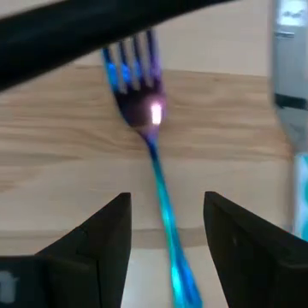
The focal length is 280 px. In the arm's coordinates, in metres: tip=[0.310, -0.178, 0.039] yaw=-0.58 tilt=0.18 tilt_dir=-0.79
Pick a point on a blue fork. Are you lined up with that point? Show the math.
Blue fork: at (157, 163)
Going straight down, the gripper lands at: (148, 158)
Offset right in the image ≈ 0.005 m
Offset up in the image ≈ -0.003 m
Image right, in the arm's axes = (cos(yaw), sin(yaw)) = (cos(-0.58), sin(-0.58)) = (0.836, -0.548)
Image up, in the arm's axes = (-sin(yaw), cos(yaw)) = (0.548, 0.836)
Move = offset right × image right + offset up × image up = 0.005 × (0.836, -0.548) + (-0.003) × (0.548, 0.836) = (0.003, -0.005) m
Target = tip + move = (0.310, -0.178) + (0.003, -0.005) = (0.313, -0.183) m
Distance to move = √(0.003² + (-0.005)²) = 0.006 m
Lined up (within 0.02 m)? 0.006 < 0.02, so yes
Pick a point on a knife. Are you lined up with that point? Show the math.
Knife: at (292, 103)
Going straight down, the gripper lands at: (148, 158)
Offset right in the image ≈ 0.084 m
Offset up in the image ≈ 0.027 m
Image right, in the arm's axes = (cos(yaw), sin(yaw)) = (cos(-0.58), sin(-0.58)) = (0.836, -0.548)
Image up, in the arm's axes = (-sin(yaw), cos(yaw)) = (0.548, 0.836)
Move = offset right × image right + offset up × image up = 0.084 × (0.836, -0.548) + 0.027 × (0.548, 0.836) = (0.085, -0.023) m
Target = tip + move = (0.310, -0.178) + (0.085, -0.023) = (0.395, -0.201) m
Distance to move = √(0.085² + (-0.023)²) = 0.088 m
Lined up (within 0.02 m)? 0.088 ≥ 0.02, so no
